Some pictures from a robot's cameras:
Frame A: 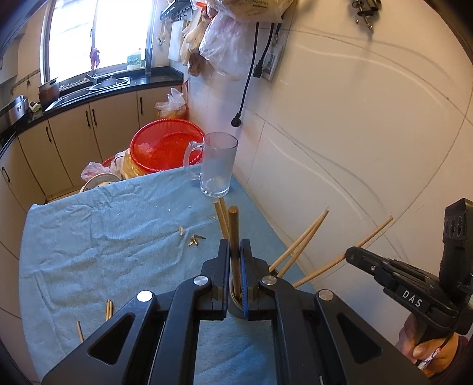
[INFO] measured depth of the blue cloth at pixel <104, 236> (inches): 13
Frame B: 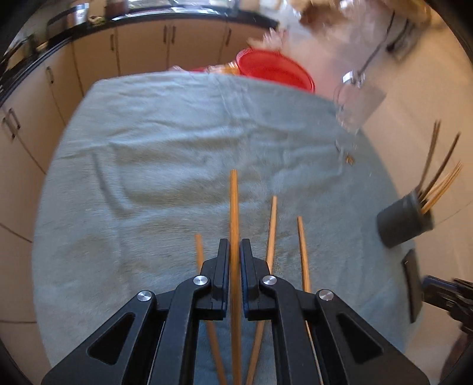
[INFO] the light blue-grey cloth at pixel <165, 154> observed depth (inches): 8
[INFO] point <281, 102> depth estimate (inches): 13
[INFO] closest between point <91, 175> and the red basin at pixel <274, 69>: point <91, 175>
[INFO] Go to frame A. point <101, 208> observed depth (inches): 15
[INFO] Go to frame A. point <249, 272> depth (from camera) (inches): 3
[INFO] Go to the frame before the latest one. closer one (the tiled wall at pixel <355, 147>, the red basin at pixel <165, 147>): tiled wall
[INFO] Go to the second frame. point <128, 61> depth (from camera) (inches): 32
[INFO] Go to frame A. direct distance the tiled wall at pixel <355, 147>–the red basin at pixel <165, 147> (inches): 32
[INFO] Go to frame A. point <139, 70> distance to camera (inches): 47
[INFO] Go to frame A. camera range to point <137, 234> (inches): 14
